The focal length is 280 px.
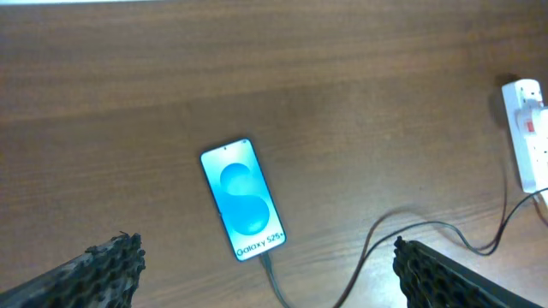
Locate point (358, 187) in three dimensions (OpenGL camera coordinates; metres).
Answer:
(0.131, -0.052, -0.435)

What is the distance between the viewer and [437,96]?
1.594 feet

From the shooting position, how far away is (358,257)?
42.5 centimetres

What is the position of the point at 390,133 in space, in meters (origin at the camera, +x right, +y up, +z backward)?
(0.190, 0.034, -0.457)

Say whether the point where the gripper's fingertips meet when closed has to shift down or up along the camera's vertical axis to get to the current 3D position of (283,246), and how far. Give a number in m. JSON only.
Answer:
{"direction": "down", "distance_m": 0.099}

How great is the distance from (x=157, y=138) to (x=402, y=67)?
1.349 ft

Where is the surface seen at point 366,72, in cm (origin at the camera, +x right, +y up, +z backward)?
(15.1, 13.6, -45.8)

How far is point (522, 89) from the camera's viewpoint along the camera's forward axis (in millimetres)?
501

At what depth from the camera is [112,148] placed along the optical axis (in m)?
0.36

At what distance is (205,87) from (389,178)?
0.32 metres

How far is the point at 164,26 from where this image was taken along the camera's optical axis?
15.39 inches

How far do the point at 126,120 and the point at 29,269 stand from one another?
0.690 feet

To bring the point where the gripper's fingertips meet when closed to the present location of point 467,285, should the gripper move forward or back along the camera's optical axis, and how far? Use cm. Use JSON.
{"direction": "back", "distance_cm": 2.9}

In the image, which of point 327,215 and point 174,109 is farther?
point 327,215

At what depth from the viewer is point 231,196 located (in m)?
0.38

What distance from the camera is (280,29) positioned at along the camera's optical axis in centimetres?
43.0

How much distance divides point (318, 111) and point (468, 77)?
0.31 meters

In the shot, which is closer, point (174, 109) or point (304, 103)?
point (174, 109)

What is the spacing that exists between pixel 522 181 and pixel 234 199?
1.745 ft

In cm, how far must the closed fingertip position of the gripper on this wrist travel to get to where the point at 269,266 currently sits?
32.3

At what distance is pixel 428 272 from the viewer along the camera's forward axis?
0.270 ft

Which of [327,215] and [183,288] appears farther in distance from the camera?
[327,215]

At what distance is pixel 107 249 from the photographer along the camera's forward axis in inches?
3.07

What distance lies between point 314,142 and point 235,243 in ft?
0.61

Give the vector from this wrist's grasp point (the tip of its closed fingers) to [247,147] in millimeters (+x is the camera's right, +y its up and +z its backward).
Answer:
(-38, 43, -296)
